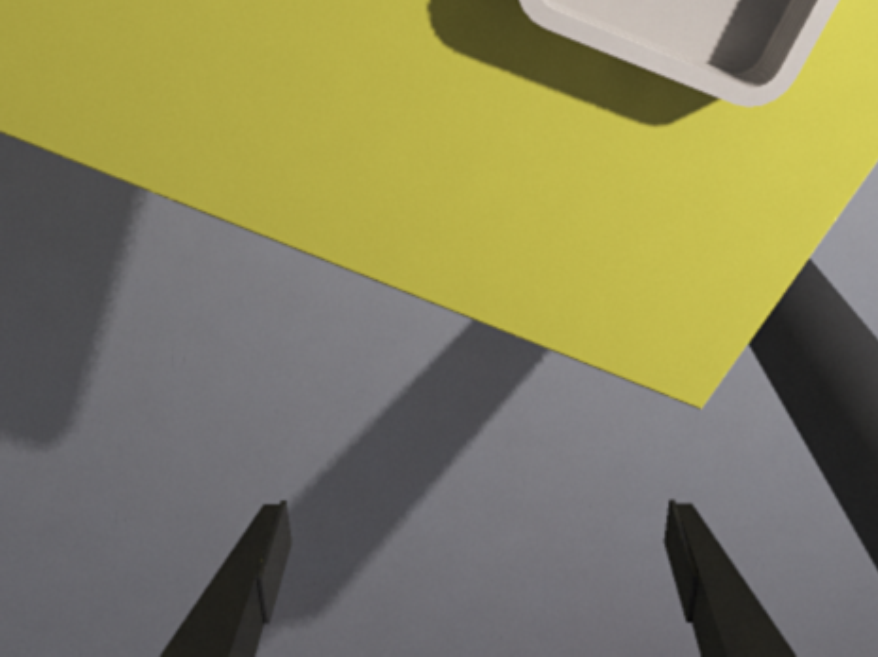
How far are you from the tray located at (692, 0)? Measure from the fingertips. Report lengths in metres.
about 0.254 metres
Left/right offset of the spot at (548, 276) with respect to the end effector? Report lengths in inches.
right by 1.3 inches
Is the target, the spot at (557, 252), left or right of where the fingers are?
right
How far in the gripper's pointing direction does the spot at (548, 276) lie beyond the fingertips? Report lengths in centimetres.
about 24.0 centimetres
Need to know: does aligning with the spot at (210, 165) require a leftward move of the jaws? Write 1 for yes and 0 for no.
1
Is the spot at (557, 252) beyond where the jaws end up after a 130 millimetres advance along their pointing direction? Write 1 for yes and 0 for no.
1
